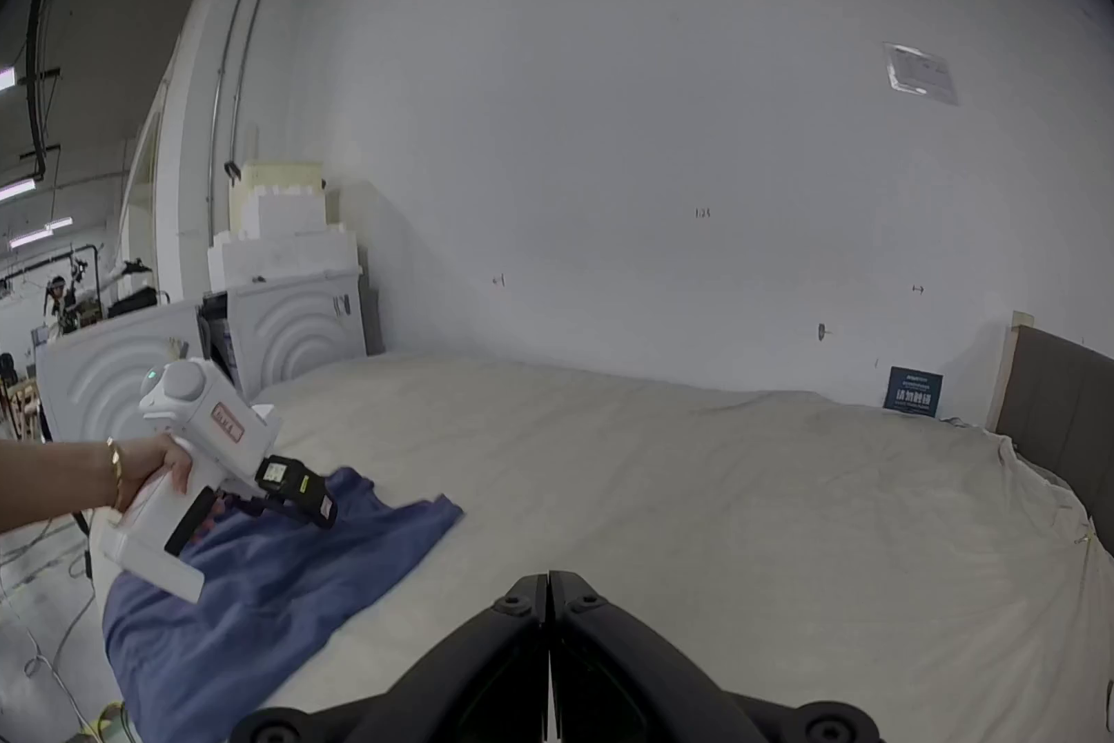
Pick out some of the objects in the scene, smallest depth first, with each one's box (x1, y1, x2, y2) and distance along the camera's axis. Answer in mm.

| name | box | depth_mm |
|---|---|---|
| white foam block | [208, 226, 358, 291] | 910 |
| white foam block | [239, 191, 326, 240] | 973 |
| white washing machine panel | [228, 270, 366, 402] | 1090 |

